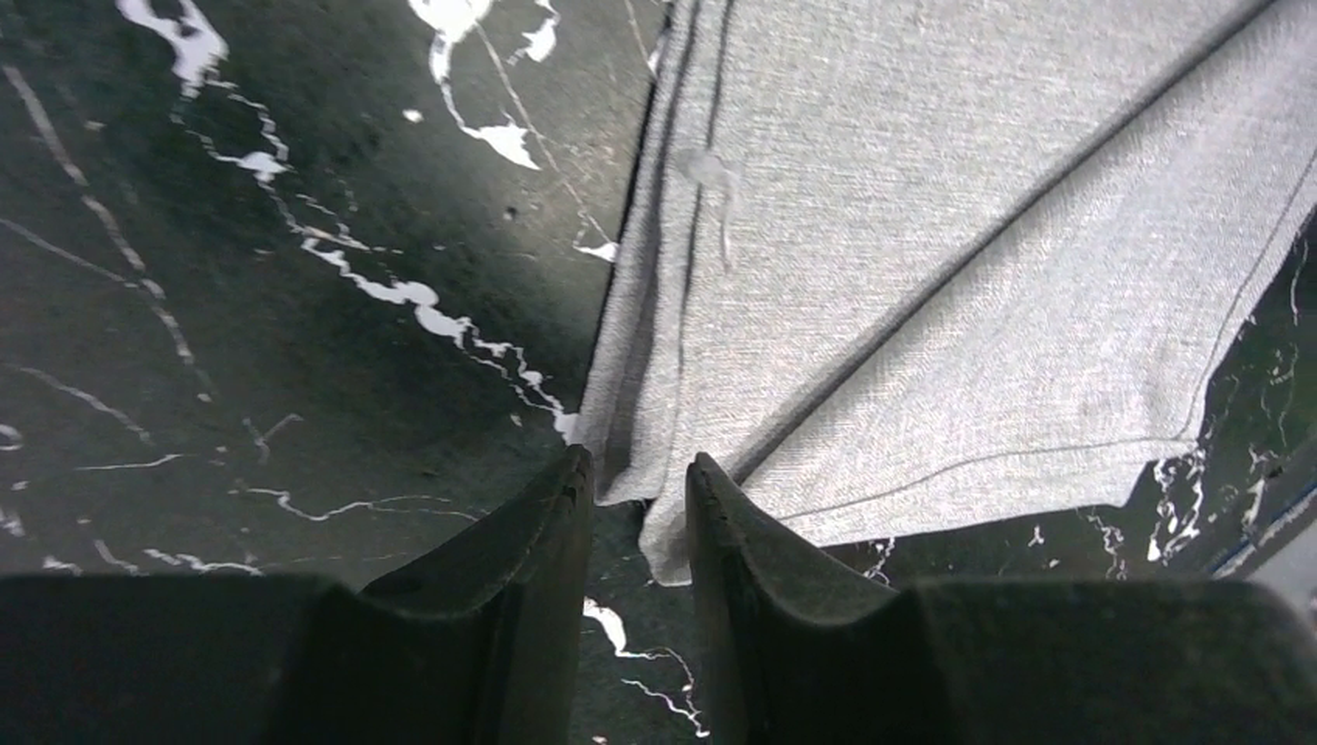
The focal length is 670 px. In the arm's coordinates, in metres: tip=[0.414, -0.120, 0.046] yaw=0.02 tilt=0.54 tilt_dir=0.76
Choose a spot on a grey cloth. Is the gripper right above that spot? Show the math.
Grey cloth: at (962, 221)
Where the gripper would land: (592, 399)
Offset right in the picture ≈ 0.113 m
Offset up in the picture ≈ 0.034 m
Picture right, in the arm's axes = (cos(yaw), sin(yaw)) = (cos(0.02), sin(0.02)) = (1.000, 0.020)
Picture up, in the arm's axes = (-sin(yaw), cos(yaw)) = (-0.020, 1.000)
Move = offset right × picture right + offset up × picture up = 0.113 × (1.000, 0.020) + 0.034 × (-0.020, 1.000) = (0.112, 0.036) m
Goal = tip + move = (0.414, -0.120) + (0.112, 0.036) = (0.526, -0.084) m
Length of the move = √(0.112² + 0.036²) = 0.118 m
Lined up (within 0.02 m)? 0.118 ≥ 0.02, so no
